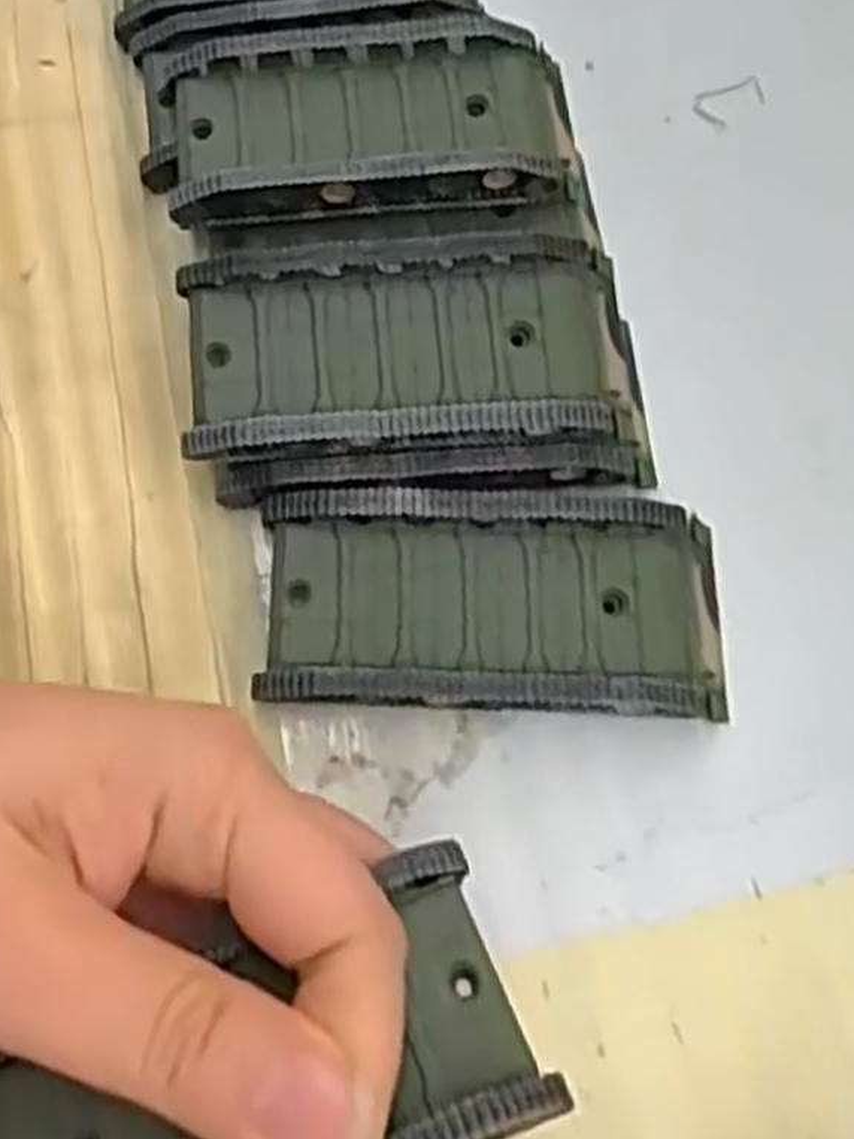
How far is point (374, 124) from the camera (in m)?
0.268
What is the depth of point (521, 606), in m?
0.235
